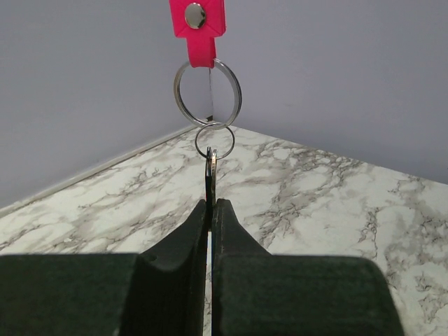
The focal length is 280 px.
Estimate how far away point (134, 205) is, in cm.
48.3
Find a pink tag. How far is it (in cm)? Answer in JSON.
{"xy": [199, 31], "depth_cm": 9.1}
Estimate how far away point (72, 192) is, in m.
0.523
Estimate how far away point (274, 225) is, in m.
0.433
